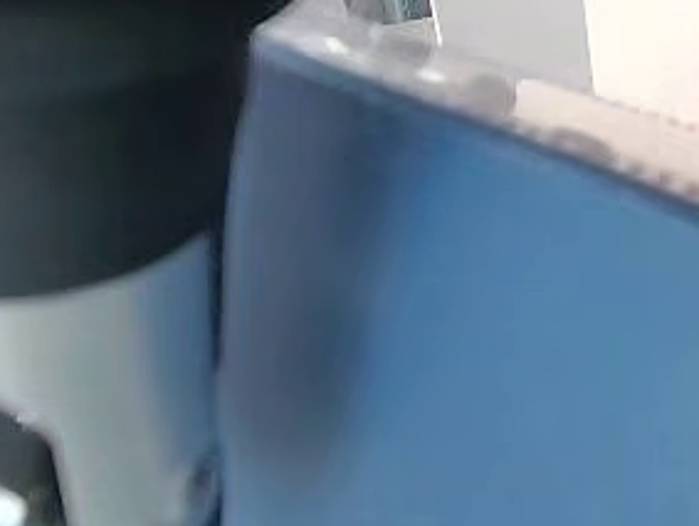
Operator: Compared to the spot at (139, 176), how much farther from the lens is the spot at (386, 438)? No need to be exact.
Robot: roughly 3 centimetres
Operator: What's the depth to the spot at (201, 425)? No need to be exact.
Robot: roughly 9 centimetres
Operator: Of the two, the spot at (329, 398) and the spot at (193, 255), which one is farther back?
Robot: the spot at (329, 398)
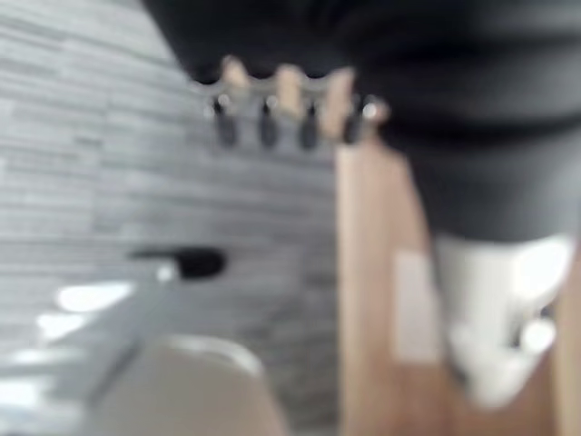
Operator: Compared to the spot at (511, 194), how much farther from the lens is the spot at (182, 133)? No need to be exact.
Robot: roughly 47 centimetres
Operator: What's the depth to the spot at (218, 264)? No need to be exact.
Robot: roughly 59 centimetres
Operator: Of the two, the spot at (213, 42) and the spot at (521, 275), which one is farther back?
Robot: the spot at (521, 275)
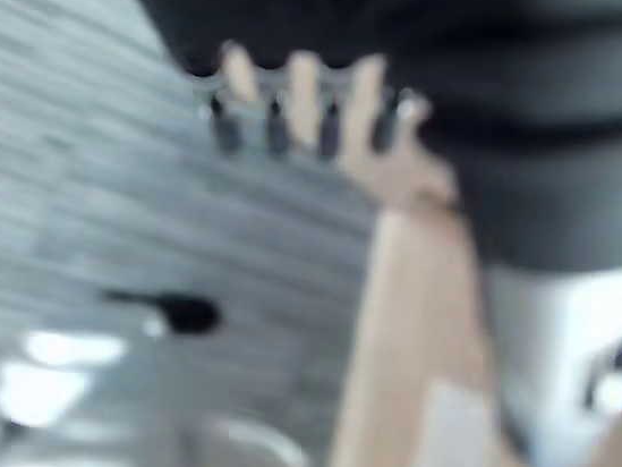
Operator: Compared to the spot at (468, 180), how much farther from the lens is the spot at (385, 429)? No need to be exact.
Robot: roughly 50 centimetres
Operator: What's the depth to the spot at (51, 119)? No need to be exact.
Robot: roughly 52 centimetres
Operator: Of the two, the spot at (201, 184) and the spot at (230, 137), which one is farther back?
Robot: the spot at (201, 184)
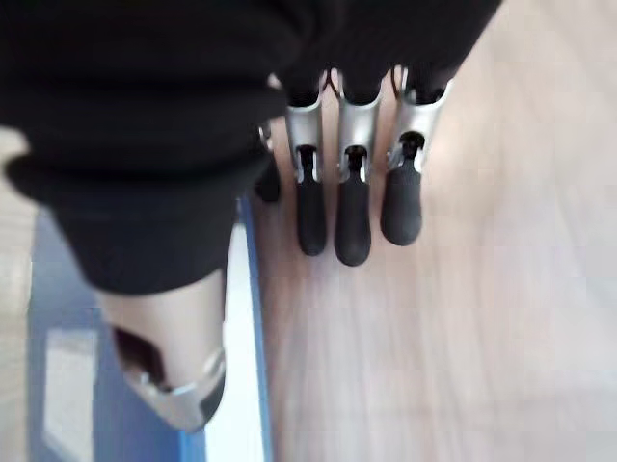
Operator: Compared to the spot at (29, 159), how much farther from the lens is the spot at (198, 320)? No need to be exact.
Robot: roughly 2 centimetres
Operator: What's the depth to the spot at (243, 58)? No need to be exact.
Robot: roughly 5 centimetres
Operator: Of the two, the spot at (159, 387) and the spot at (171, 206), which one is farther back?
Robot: the spot at (159, 387)
